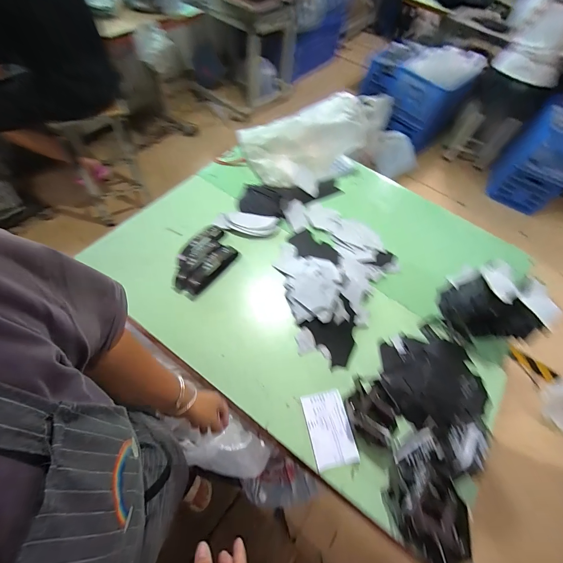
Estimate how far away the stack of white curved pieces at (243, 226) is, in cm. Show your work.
Opposite edges: (215, 220), (277, 229)
Real span ≈ 21.2 cm
Apparent span = sqrt((277 - 215)^2 + (229 - 220)^2) = 63 px
Focal length ≈ 290 px
Depth = focal length * real span / apparent span = 290 * 21.2 / 63 = 97.6 cm
